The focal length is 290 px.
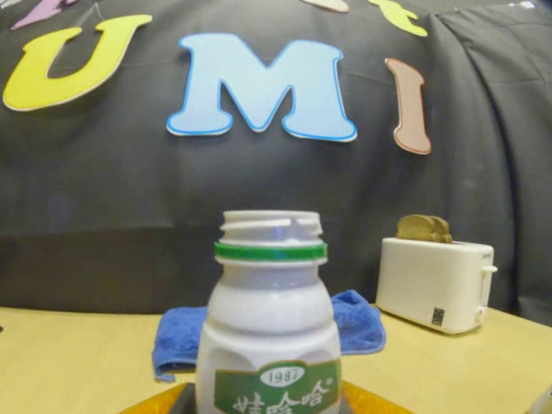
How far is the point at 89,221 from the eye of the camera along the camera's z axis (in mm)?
460

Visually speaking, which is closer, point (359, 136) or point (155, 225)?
point (155, 225)

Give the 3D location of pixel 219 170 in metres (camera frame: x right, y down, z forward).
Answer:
(-0.101, -0.079, 0.529)

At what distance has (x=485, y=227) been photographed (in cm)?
75.0

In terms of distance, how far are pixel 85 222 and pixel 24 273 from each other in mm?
198

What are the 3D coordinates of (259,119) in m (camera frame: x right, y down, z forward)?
(-0.029, -0.197, 0.554)

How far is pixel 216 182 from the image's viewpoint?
0.53 meters

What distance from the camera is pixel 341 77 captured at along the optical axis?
62.2 cm

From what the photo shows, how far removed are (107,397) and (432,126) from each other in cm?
95.6

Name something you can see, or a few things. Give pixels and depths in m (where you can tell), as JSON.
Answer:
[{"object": "blue towel", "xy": [355, 325], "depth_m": 0.405}, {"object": "wooden table", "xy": [34, 370], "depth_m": 0.221}, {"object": "white toaster", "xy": [435, 283], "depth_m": 0.441}, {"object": "white water bottle", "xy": [271, 379]}]

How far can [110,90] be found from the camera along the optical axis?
47.4 centimetres

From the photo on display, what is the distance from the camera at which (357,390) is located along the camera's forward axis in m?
0.11

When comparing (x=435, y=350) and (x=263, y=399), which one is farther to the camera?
(x=435, y=350)

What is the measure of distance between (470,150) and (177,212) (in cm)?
86.3

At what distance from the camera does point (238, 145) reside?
541 millimetres

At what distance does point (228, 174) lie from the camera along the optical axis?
533 mm

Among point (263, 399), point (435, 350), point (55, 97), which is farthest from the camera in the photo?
point (55, 97)

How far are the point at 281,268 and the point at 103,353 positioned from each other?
15.36 inches
